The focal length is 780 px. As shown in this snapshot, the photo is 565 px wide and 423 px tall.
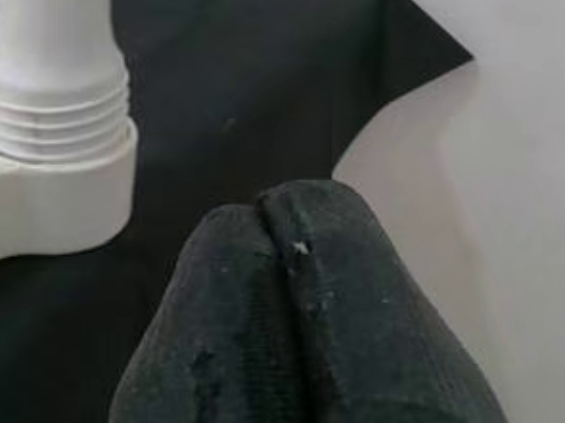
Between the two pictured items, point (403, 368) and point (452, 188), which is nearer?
point (403, 368)

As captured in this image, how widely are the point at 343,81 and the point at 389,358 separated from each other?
0.51 m

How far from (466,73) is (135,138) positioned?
42.7 cm

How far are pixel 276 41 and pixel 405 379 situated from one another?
46.2 cm

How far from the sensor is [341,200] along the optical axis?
89 mm

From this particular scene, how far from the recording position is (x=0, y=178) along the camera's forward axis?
0.26m

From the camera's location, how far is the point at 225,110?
41.3 centimetres

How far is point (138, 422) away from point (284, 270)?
0.02 m

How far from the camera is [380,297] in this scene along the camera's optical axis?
7.2 centimetres

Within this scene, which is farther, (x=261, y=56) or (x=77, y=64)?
(x=261, y=56)

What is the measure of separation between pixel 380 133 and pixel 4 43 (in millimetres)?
487

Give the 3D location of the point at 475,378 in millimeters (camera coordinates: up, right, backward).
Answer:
(-14, 16, -69)

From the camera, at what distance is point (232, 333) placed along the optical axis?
6.8 centimetres

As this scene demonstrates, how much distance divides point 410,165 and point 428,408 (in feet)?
2.18

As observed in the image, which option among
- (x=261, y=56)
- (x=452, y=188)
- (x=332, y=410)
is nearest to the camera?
(x=332, y=410)

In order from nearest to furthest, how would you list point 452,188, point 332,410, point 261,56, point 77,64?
1. point 332,410
2. point 77,64
3. point 261,56
4. point 452,188

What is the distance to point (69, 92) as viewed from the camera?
10.54 inches

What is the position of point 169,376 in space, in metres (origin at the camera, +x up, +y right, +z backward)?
(-0.014, -0.009, -0.066)

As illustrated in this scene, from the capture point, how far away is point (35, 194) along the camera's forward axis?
10.73 inches

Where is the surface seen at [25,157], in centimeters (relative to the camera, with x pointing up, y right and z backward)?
(1.9, -9.1, -27.0)

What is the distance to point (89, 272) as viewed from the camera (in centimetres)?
28.1

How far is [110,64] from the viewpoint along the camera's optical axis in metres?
0.28
